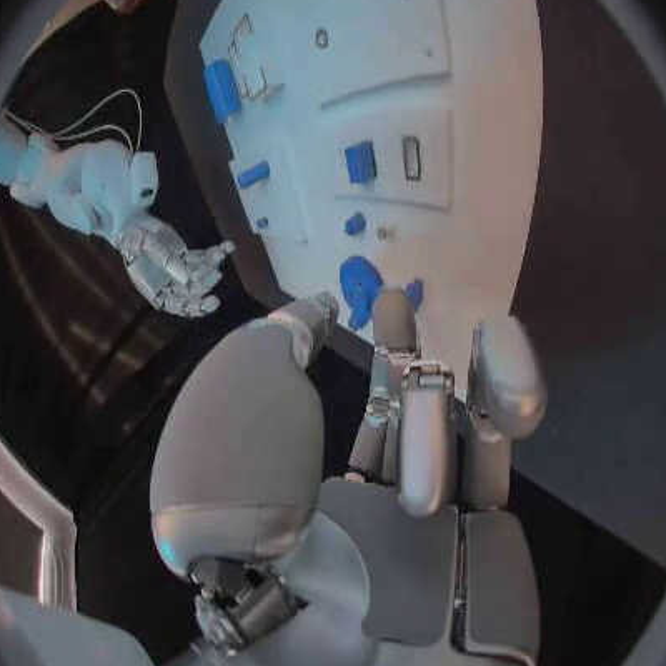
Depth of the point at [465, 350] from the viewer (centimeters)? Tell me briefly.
Around 18.9 centimetres.
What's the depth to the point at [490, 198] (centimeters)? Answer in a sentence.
It's 11.1 centimetres away.
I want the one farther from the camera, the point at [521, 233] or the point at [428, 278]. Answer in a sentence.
The farther one is the point at [428, 278].
